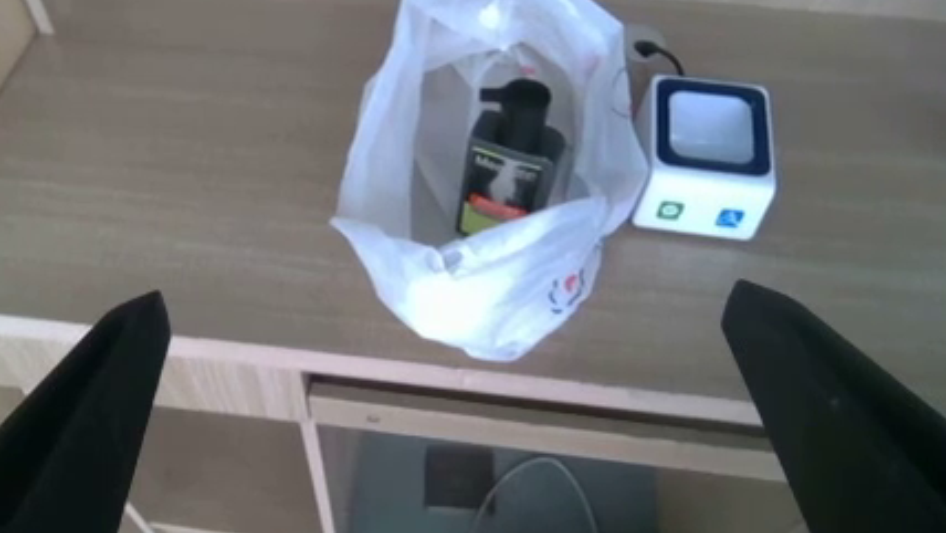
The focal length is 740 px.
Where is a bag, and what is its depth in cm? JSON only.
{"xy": [500, 23], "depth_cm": 63.2}
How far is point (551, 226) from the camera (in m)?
0.439
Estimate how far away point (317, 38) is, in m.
0.721
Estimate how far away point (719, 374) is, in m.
0.513
